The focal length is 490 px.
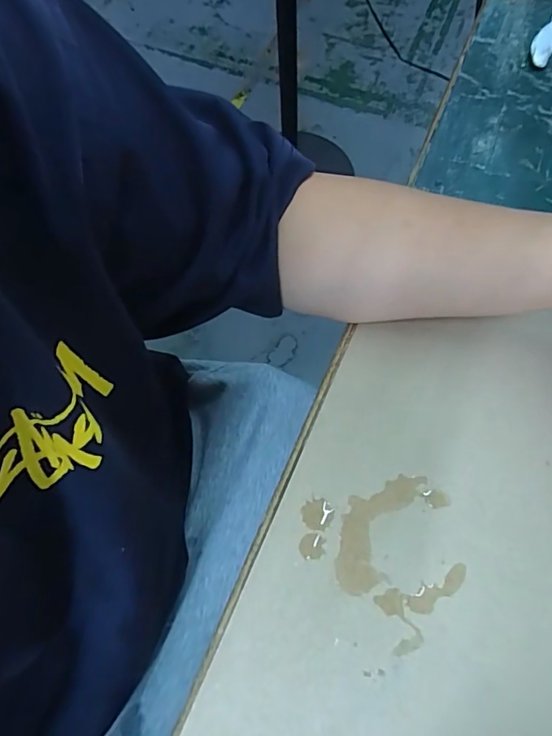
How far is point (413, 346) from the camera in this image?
0.294 m

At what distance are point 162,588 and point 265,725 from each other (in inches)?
4.92

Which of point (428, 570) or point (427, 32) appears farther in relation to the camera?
point (427, 32)

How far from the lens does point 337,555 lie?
26.0cm

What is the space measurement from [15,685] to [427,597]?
22.6 centimetres

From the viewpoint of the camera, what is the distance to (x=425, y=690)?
0.237 meters

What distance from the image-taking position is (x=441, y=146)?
36.0cm

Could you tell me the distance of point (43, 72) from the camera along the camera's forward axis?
165mm

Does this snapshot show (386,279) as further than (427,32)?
No

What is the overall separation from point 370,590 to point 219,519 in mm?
236

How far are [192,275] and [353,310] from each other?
0.097 meters

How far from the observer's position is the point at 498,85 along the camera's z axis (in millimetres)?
382

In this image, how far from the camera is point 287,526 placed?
26.7 cm

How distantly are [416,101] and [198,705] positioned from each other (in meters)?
1.487

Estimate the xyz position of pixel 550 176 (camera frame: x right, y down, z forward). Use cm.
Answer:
(20.5, -14.3, 34.3)

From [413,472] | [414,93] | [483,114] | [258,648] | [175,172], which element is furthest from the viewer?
[414,93]

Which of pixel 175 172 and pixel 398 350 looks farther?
pixel 398 350

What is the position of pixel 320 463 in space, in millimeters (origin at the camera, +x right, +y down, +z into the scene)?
(26, 52, 277)

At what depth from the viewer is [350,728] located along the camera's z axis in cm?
23.4

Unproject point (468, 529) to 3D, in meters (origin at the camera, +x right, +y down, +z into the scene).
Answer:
(0.103, 0.085, 0.261)

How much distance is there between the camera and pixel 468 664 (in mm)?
239

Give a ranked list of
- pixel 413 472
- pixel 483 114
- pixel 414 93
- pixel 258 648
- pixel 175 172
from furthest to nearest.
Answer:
pixel 414 93 → pixel 483 114 → pixel 413 472 → pixel 258 648 → pixel 175 172

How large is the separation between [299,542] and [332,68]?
1.522m
